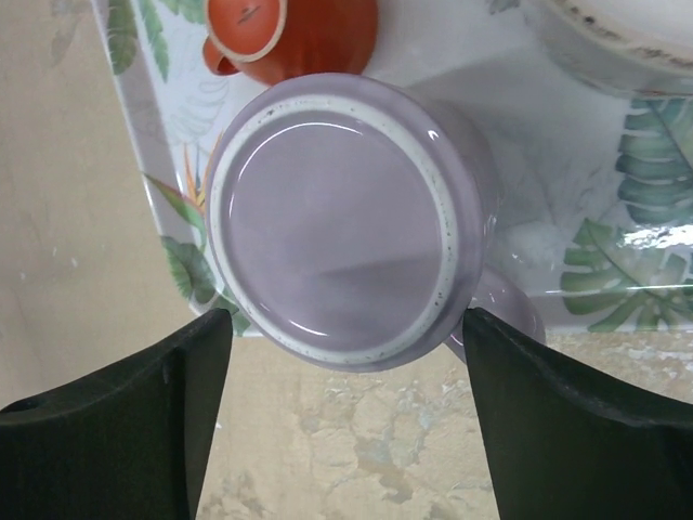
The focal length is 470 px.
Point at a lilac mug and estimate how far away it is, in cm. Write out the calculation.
Pixel: (354, 186)
Edges: (331, 74), (394, 366)
Span in the image = √((394 − 331)² + (366 − 74)²) = 299 px
True span ≈ 9.1 cm
Distance from the camera = focal length × true span / span in the image = 470 × 9.1 / 299 = 14.3 cm
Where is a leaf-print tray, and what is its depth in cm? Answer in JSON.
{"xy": [648, 241], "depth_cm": 19.2}
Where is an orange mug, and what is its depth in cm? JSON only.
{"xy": [277, 40], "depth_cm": 17.2}
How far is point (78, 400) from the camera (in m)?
0.076
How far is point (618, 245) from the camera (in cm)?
19.6
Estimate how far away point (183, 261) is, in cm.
29.2
